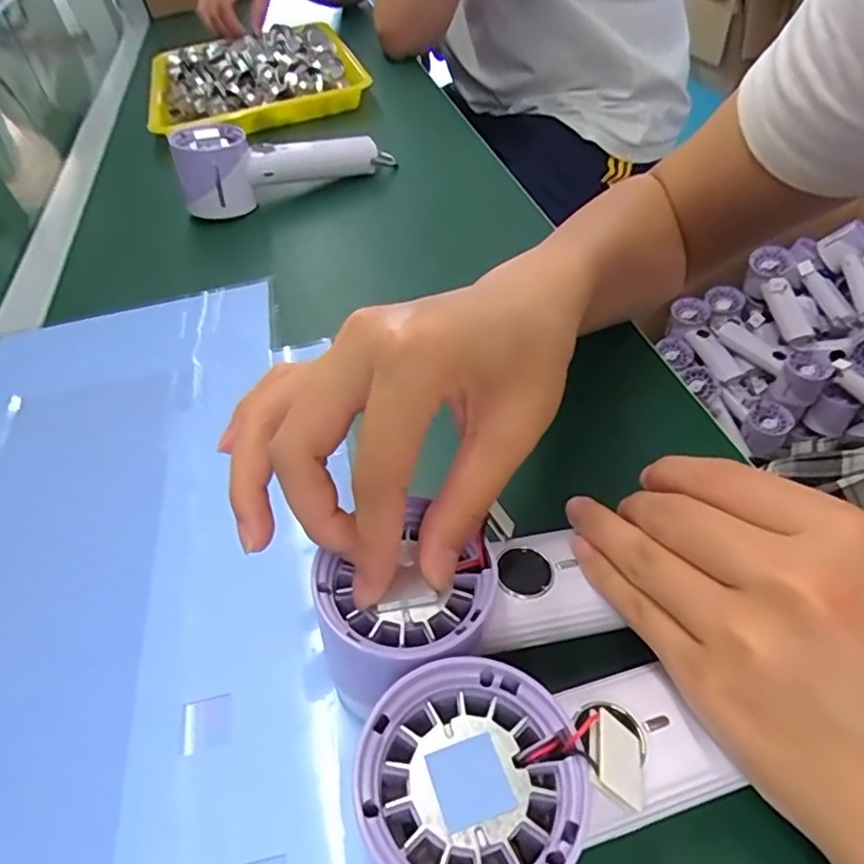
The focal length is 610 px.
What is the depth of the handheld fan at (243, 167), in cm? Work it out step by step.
Edges: (189, 212), (387, 153)
Physical size ≈ 18.5 cm
Apparent size = sqrt((387 - 189)^2 + (212 - 153)^2) = 207 px
Depth = focal length * physical size / apparent size = 610 * 18.5 / 207 = 54.5 cm
